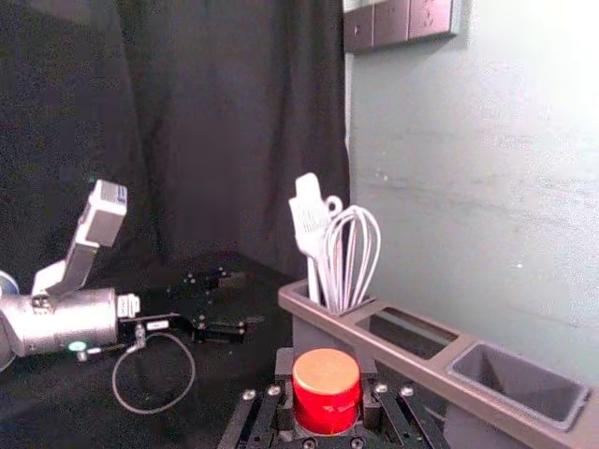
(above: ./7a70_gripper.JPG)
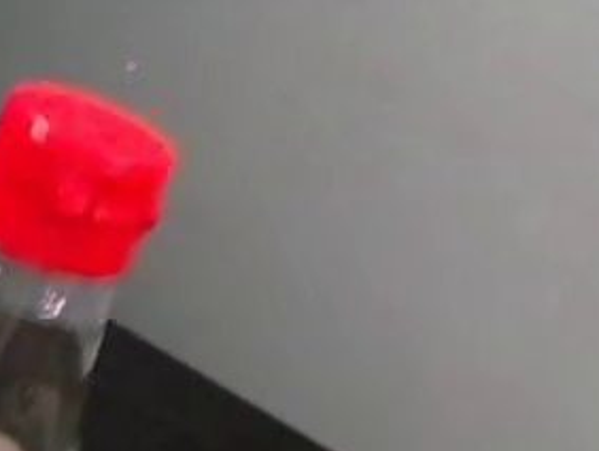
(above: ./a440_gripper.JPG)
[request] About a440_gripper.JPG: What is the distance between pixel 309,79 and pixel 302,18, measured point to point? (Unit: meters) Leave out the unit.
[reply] 0.047
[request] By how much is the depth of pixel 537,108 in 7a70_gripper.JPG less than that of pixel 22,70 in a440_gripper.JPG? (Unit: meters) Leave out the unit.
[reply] 0.113
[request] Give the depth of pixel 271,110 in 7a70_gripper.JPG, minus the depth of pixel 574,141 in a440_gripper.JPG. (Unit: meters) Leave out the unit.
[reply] 0.220
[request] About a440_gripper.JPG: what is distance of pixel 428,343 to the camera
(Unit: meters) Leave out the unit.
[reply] 0.700
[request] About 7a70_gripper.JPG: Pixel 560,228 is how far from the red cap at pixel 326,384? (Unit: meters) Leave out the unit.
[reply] 0.684
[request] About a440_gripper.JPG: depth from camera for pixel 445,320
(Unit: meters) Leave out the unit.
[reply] 0.692
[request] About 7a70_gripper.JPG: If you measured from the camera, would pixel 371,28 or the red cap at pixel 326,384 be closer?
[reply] red cap at pixel 326,384
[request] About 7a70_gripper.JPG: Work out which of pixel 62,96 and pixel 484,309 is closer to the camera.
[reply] pixel 62,96
